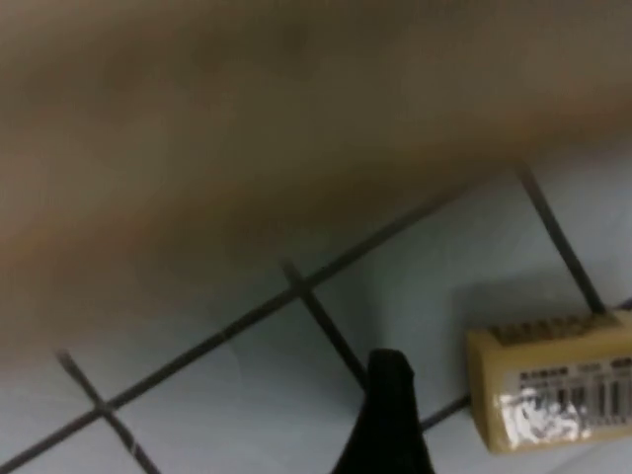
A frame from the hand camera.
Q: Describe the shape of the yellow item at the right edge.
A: A rectangular block
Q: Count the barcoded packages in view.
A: There is one barcoded package.
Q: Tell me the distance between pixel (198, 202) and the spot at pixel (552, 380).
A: It's about 0.073 meters.
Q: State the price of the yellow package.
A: Can't tell from the photo
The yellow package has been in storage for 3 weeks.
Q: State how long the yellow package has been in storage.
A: 3 weeks
